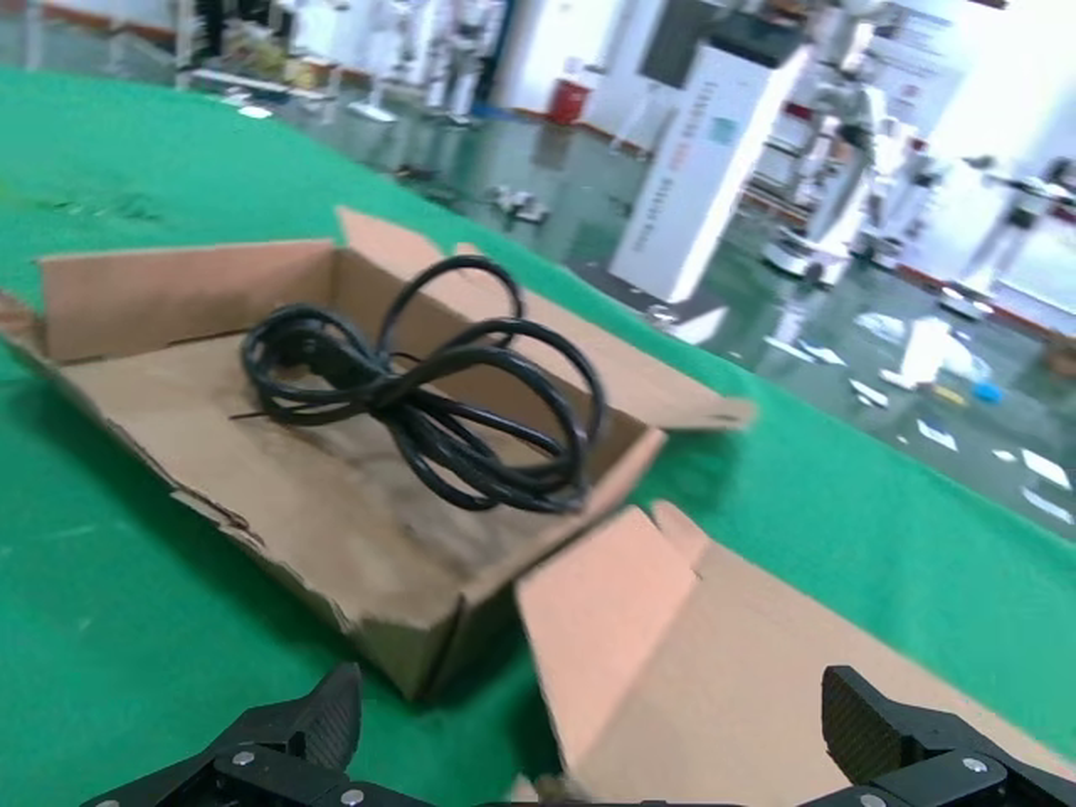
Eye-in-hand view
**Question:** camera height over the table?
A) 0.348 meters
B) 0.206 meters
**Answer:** B)

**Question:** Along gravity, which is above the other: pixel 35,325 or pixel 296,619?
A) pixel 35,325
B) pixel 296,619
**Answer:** A)

